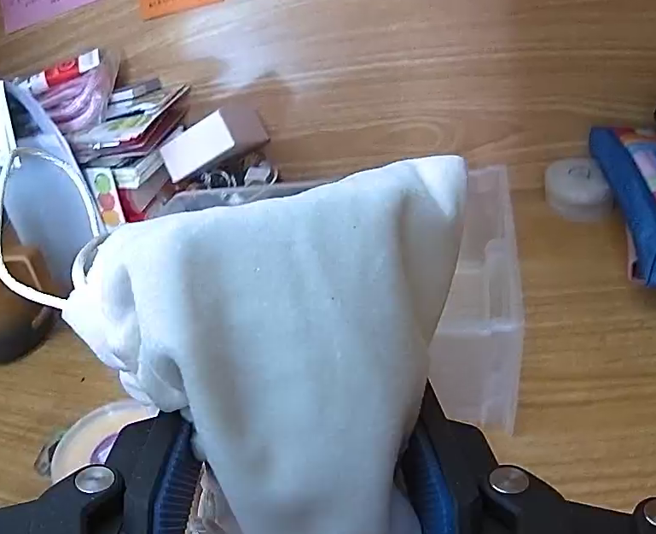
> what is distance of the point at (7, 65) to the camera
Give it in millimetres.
About 490 mm
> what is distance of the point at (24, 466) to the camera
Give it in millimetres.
About 284 mm
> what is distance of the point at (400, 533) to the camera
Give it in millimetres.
About 94 mm
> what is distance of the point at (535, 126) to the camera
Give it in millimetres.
About 432 mm
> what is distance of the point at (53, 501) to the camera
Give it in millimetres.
About 69 mm
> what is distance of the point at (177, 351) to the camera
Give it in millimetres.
About 86 mm
